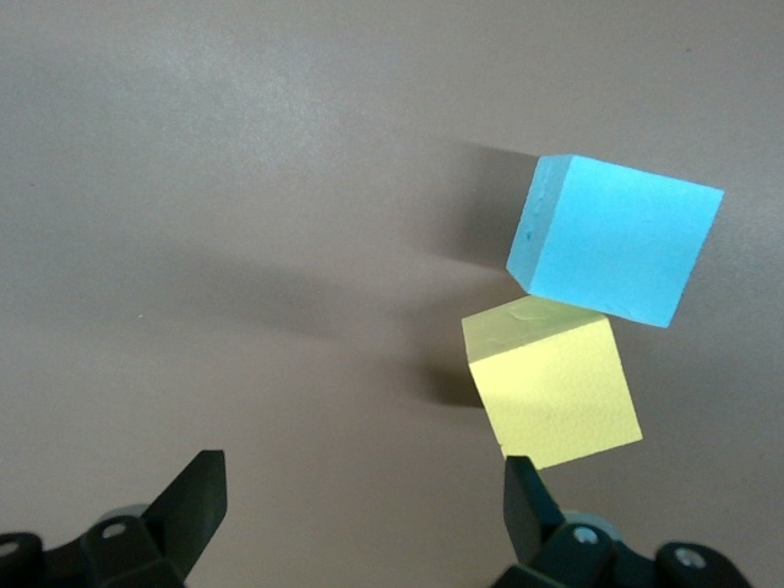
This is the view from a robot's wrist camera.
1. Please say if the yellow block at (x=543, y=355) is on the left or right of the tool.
right
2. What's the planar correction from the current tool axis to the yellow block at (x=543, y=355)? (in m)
right 0.072, up 0.035
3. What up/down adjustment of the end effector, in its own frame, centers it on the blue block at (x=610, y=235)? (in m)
up 0.085
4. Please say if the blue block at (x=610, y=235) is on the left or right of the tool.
right
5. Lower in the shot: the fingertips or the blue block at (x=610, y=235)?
the fingertips
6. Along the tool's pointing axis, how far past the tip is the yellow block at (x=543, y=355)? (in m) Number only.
0.039
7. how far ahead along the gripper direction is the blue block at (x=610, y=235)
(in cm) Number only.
3.1
